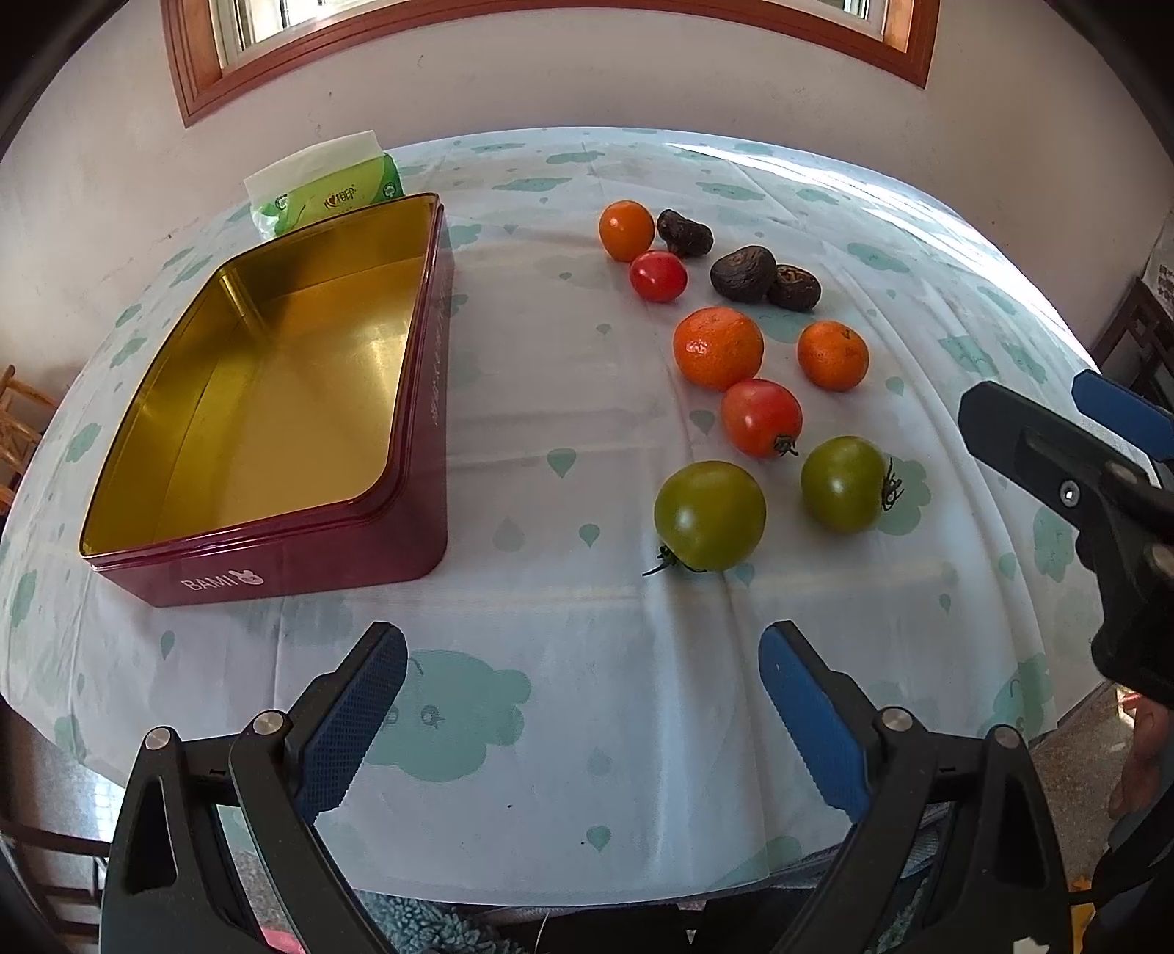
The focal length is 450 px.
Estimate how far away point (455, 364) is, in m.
0.21
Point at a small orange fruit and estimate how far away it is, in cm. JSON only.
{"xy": [715, 343], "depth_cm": 17.5}
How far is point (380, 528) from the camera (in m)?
0.12
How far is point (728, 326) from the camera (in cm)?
17.4
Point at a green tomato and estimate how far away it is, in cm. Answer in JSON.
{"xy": [711, 508], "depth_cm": 13.2}
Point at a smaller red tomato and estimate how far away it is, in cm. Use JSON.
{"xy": [658, 276], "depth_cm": 21.5}
